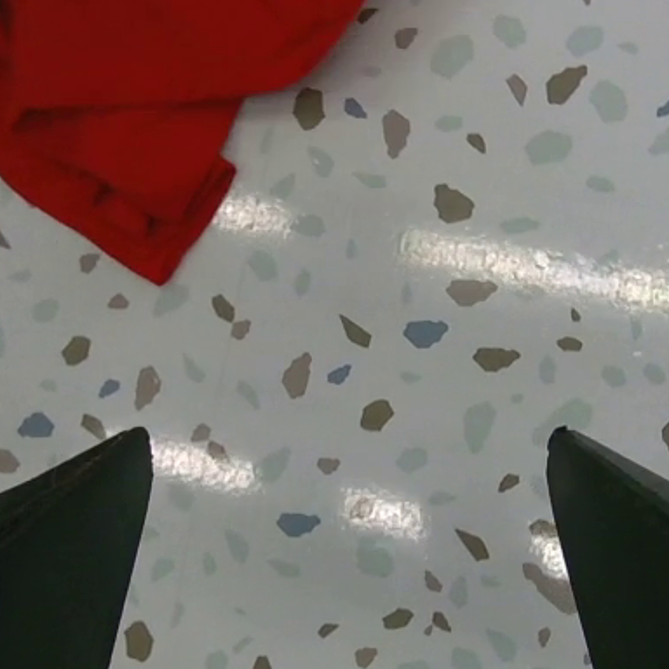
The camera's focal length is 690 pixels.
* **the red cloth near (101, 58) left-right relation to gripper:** left
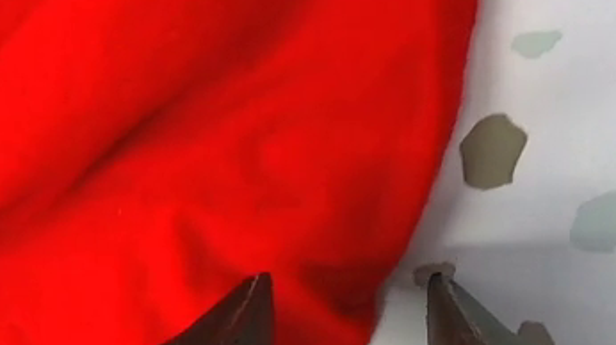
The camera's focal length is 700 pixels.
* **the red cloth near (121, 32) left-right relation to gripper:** left
